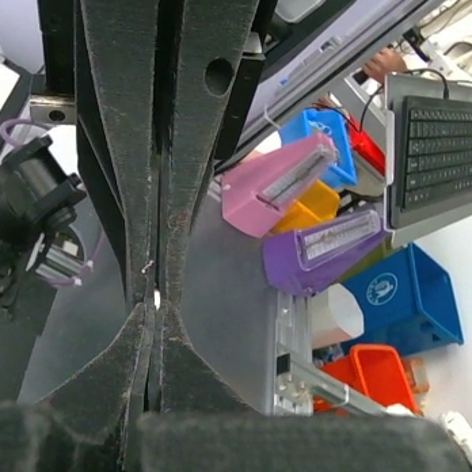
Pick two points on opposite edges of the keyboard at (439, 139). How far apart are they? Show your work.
True size ≈ 13.3 cm
Endpoints: (435, 205), (443, 99)
Size in pixels = √((443 - 435)² + (205 - 99)²) = 106 px
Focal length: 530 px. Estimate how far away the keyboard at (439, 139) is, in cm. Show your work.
Depth = focal length · true size / size in pixels = 530 · 13.3 / 106 = 66.5 cm
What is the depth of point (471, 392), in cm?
218.1
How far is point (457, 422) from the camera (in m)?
0.86
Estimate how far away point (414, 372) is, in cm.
236.7
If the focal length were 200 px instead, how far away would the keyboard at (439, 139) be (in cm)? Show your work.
Depth = focal length · true size / size in pixels = 200 · 13.3 / 106 = 25.1 cm
